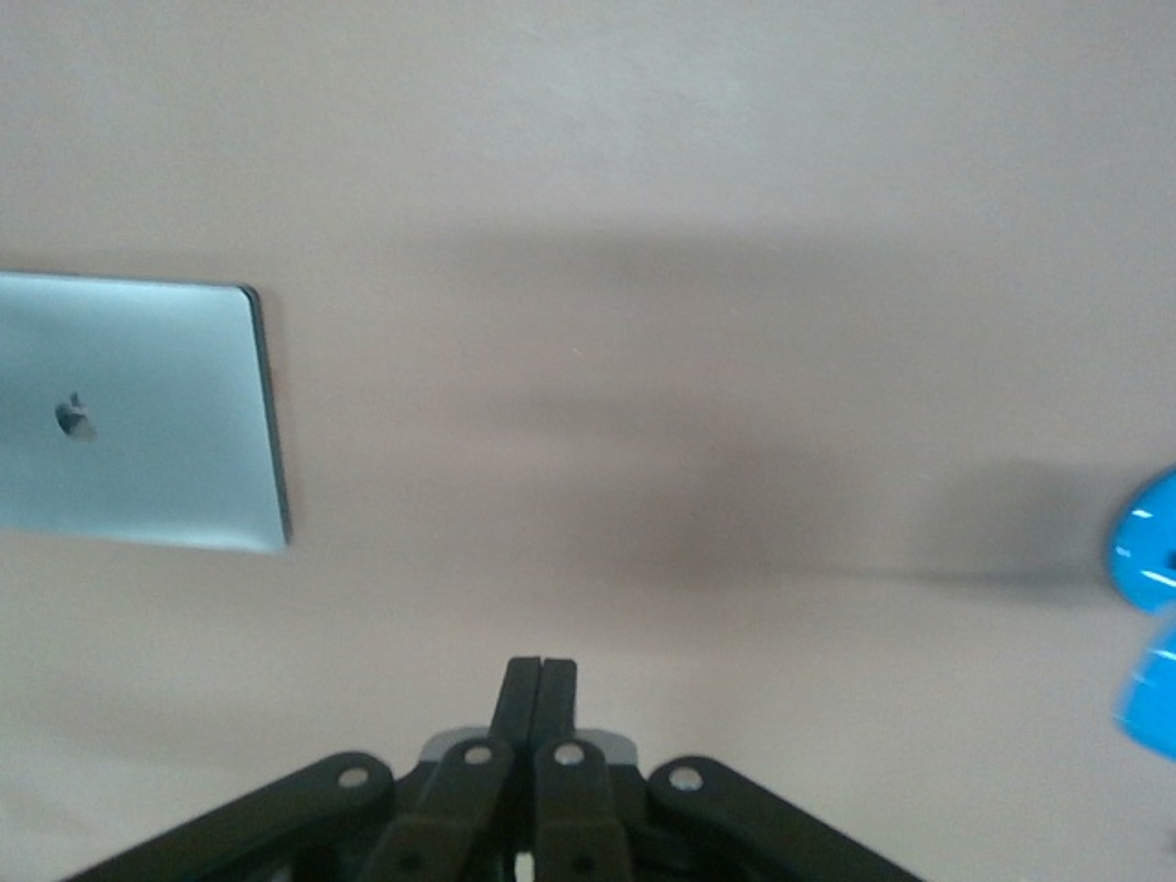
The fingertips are 354 mm off the tabletop.
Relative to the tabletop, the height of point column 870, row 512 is 0 mm.
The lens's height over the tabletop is 481 mm.
